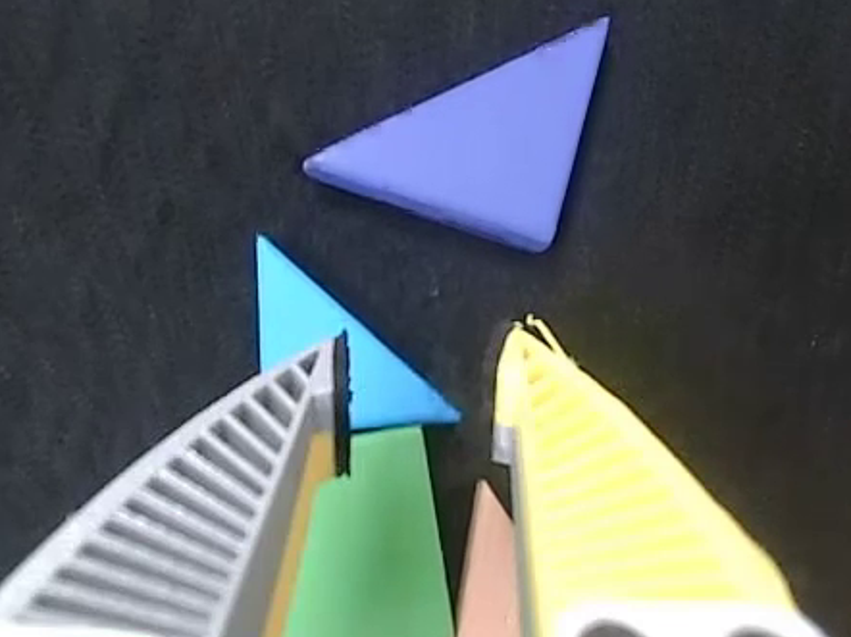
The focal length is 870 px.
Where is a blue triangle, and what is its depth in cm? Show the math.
Pixel: (478, 160)
Opposite edges: (453, 89), (529, 249)
Apparent size = √((529 − 453)² + (249 − 89)²) = 177 px
Real size ≈ 3.3 cm
Distance = focal length × real size / apparent size = 870 × 3.3 / 177 = 16.2 cm
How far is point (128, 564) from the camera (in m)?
0.085
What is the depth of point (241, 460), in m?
0.100
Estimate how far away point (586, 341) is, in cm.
16.4
